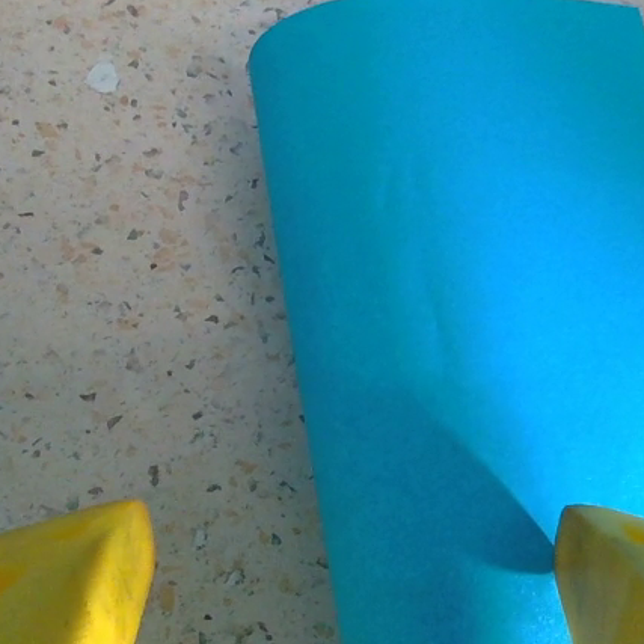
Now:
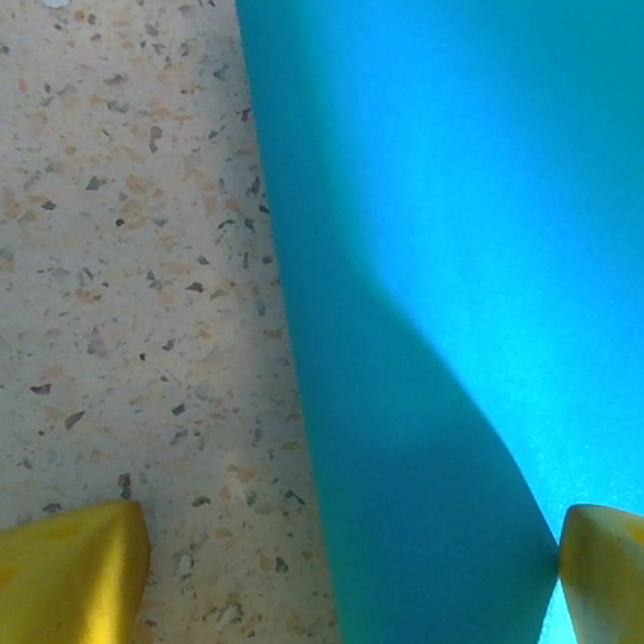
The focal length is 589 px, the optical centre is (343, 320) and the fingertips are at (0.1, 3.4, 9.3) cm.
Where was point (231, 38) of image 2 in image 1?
[245, 121]
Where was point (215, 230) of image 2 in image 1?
[229, 274]
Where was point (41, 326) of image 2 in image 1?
[89, 347]
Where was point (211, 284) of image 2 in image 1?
[225, 317]
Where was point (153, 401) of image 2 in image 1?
[177, 408]
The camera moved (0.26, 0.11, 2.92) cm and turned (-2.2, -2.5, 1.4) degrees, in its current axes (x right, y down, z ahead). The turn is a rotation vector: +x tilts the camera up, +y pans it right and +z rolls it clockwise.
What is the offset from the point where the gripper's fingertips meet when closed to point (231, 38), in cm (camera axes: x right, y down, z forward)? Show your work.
In image 1: (245, 121)
Lens distortion: small
With the camera's turn undone = (245, 121) rotated by (2.2, 2.5, -1.4) degrees = (265, 99)
Shift in y = 99 - 38 = 61 px
Pixels from centre = 99 - 320 = -221 px
Depth = (focal length × move down - pixels from centre × move ahead) / shift = (589 × 0.11 - (-221) × 2.92) / 61 = (64.79 - (-645.32)) / 61 = 710.11 / 61 = 11.6 cm
Right of the camera = (x - centre x) × depth / focal length = (231 - 343) × 11.6 / 589 = -2.2 cm
Down from the camera = (y - centre y) × depth / focal length = (38 - 320) × 11.6 / 589 = -5.6 cm
Offset = (right, down, depth) - fingertips = (-2.2, -5.6, 11.6) - (0.1, 3.4, 9.3) = (-2.3, -9.0, 2.3) cm
Is that point where the fingertips would close? no
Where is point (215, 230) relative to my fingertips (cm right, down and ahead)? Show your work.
In image 1: (229, 274)
Lens distortion: small
With the camera's turn undone = (229, 274) rotated by (2.2, 2.5, -1.4) degrees = (254, 254)
Shift in x = 254 - 215 = 39 px
Pixels from centre = 254 - 343 = -89 px
Depth = (focal length × move right - pixels from centre × move ahead) / shift = (589 × 0.26 - (-89) × 2.92) / 39 = (153.14 - (-259.88)) / 39 = 413.02 / 39 = 10.6 cm
Right of the camera = (x - centre x) × depth / focal length = (215 - 343) × 10.6 / 589 = -2.3 cm
Down from the camera = (y - centre y) × depth / focal length = (230 - 320) × 10.6 / 589 = -1.6 cm
Offset = (right, down, depth) - fingertips = (-2.3, -1.6, 10.6) - (0.1, 3.4, 9.3) = (-2.4, -5.0, 1.3) cm
Is that point where the fingertips would close? no
